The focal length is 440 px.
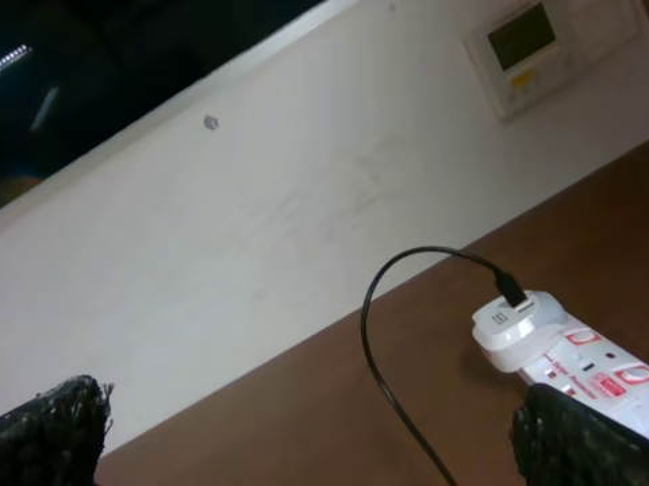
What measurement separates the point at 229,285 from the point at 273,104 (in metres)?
0.257

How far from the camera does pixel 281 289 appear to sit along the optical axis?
2.075ft

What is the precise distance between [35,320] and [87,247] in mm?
133

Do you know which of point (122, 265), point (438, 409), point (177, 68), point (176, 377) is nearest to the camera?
point (438, 409)

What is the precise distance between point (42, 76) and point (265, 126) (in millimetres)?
292

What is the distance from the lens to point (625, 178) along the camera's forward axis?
1.884 ft

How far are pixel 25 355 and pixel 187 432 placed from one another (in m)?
0.262

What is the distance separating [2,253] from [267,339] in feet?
1.250

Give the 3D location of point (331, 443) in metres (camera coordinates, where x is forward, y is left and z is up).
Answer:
(0.425, -0.007, -0.195)

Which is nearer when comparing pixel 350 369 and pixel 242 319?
pixel 350 369

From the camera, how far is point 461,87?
59.2 centimetres

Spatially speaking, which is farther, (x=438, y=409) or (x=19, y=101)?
(x=19, y=101)

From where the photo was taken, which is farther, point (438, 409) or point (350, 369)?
point (350, 369)

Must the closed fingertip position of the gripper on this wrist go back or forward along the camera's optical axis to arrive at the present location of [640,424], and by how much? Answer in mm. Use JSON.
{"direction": "forward", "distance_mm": 165}

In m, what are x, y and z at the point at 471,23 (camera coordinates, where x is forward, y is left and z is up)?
(0.574, -0.192, 0.288)

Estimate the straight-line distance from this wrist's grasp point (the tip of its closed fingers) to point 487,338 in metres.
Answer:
0.295

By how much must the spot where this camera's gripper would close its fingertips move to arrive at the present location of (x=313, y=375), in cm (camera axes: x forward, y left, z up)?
(46.0, 1.2, -13.4)

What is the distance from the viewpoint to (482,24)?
571mm

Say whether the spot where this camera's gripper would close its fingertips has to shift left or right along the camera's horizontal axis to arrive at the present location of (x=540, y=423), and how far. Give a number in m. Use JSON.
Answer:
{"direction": "right", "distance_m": 0.045}

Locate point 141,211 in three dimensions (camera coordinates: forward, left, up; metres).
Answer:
(0.586, 0.247, 0.043)

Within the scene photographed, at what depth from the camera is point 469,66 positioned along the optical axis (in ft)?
1.927

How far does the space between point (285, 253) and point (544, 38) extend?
1.465ft

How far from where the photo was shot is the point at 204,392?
658mm

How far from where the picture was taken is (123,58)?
554mm

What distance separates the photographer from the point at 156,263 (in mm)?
605

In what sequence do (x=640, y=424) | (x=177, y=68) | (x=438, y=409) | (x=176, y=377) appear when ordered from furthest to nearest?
1. (x=176, y=377)
2. (x=177, y=68)
3. (x=438, y=409)
4. (x=640, y=424)

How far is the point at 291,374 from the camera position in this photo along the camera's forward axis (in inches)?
23.13
